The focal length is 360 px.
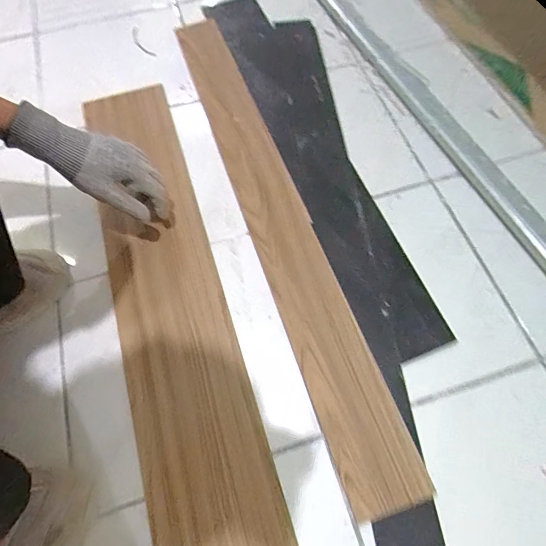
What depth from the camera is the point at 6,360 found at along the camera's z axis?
462mm

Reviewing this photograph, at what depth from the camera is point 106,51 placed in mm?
723

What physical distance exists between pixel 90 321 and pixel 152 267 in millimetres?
112

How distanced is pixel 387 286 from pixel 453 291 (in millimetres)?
99

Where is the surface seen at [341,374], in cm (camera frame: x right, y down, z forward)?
(8.8, 13.1, 46.0)

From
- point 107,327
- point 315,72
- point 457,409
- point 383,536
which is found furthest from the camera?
point 315,72

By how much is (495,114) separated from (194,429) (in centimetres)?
72.5

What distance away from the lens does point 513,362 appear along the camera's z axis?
46.3 centimetres

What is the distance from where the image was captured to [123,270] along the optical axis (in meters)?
0.532

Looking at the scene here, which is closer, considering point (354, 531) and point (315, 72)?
point (354, 531)

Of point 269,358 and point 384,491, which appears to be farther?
point 269,358

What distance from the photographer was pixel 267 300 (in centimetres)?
50.6

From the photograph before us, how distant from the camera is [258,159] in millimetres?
600

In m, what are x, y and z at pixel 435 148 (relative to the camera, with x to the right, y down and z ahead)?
(0.281, -0.215, 0.615)

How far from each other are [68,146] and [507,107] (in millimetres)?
703

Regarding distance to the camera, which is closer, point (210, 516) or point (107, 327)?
point (210, 516)

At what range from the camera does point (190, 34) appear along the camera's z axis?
2.488 ft

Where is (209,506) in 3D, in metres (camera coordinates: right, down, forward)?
(-0.073, 0.268, 0.409)

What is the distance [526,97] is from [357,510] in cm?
68.3

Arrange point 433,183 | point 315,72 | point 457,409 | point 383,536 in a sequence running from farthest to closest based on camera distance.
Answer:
point 315,72, point 433,183, point 457,409, point 383,536

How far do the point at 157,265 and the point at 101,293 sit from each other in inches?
3.51

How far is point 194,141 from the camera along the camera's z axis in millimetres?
634

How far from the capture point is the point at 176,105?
67.3 centimetres
